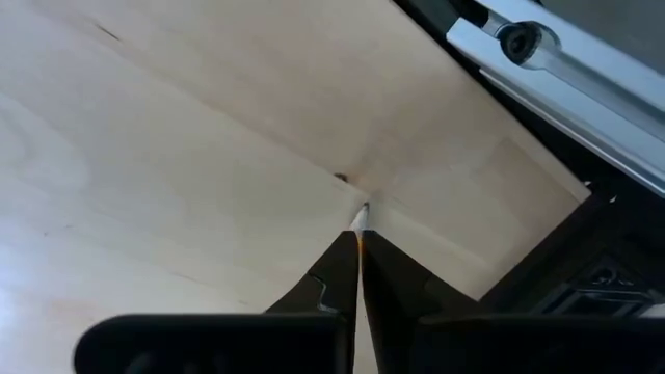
Find the real distance, not the image one, between the spot at pixel <260, 271> and the spot at pixel <103, 100>.
Answer:
7.7 cm
I wonder if the spot at pixel <103, 100> is further away from the camera than the spot at pixel <477, 254>. Yes or no?
Answer:
no
The spot at pixel <530, 224> — depth?
Answer:
15.4 cm
Quick one: depth of the spot at pixel <554, 239>?
Answer:
15.8 cm
If you measured straight from the spot at pixel <530, 224> to the spot at pixel <554, 239> with a ruler, what would you get?
Answer:
1.6 cm
Let me know the depth of the spot at pixel <53, 204>.
Answer:
10.1 cm
